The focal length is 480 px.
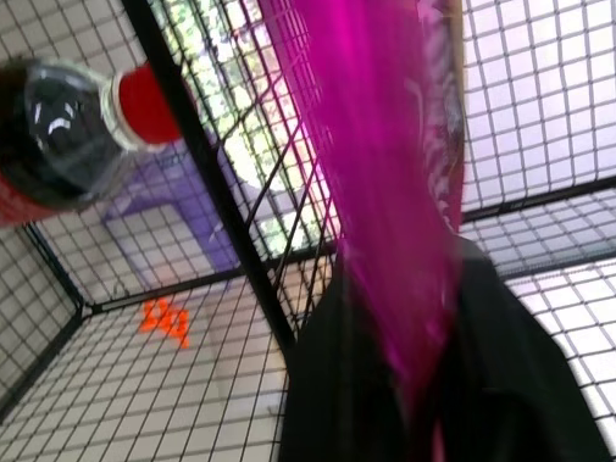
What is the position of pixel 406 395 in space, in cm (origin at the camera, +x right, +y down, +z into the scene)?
(1.4, 2.2, 6.7)

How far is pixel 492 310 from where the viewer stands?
65 millimetres

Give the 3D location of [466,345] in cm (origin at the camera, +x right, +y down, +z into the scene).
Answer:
(2.0, 1.5, 6.2)

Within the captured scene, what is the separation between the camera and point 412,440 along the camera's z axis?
6.9 cm

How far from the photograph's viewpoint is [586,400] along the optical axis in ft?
0.204

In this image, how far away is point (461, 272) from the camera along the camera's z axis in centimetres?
6.8

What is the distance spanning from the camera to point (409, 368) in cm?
6.6

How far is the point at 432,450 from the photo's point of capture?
71 mm

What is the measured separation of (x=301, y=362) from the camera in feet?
0.205

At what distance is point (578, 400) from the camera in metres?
0.062

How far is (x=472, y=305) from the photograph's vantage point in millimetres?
65

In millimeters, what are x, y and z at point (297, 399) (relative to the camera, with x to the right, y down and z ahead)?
(-1, 21, 61)
